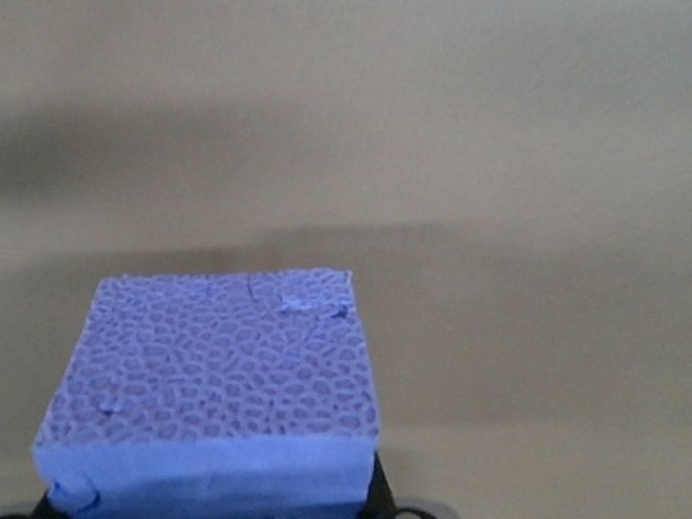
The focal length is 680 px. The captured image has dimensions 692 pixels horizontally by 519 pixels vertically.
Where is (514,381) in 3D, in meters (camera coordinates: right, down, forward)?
(0.058, 0.042, 0.248)

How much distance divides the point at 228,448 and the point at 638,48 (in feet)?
0.538

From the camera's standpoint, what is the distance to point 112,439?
11.3cm

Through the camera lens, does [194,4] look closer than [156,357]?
No

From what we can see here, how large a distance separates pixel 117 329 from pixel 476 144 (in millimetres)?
123

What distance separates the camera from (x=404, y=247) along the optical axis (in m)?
0.224

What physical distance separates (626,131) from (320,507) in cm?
15.0

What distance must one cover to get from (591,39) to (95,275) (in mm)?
171

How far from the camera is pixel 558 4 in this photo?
195 mm

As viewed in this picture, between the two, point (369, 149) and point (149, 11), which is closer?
point (149, 11)

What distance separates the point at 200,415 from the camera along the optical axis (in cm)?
12.0

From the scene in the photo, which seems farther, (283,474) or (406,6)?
(406,6)

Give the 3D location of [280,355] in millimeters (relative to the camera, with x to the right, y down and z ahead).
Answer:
(-13, 19, 136)

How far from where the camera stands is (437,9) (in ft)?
0.637

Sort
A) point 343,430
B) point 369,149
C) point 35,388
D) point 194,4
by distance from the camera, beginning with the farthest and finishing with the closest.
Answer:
point 35,388 > point 369,149 > point 194,4 > point 343,430

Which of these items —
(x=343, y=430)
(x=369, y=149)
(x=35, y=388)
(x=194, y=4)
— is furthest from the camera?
(x=35, y=388)

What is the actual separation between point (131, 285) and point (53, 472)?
0.054 meters

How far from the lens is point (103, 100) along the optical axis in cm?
19.6

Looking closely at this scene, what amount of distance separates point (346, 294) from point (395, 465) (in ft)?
0.410

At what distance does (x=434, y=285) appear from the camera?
9.09 inches

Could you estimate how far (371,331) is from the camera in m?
0.236

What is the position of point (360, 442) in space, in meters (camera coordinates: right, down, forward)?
(0.002, 0.031, 0.118)

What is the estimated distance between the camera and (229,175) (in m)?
0.208
